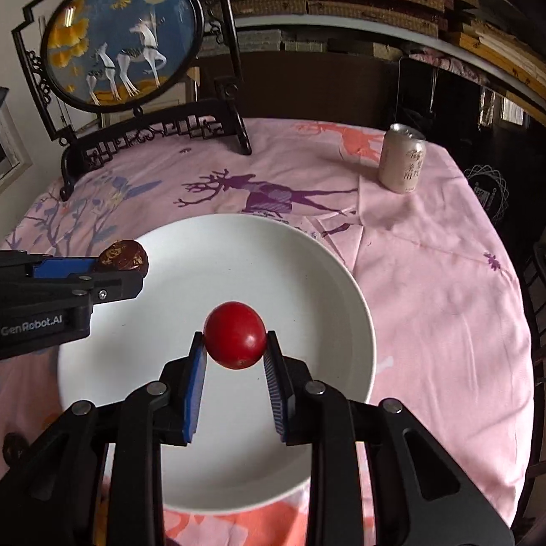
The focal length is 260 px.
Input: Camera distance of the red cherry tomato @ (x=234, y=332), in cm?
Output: 10.8 cm.
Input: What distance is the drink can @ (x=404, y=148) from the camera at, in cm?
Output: 25.5 cm.
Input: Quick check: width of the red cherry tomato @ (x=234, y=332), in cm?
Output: 2.8 cm.
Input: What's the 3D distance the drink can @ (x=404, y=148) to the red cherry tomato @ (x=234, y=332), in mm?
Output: 324 mm.
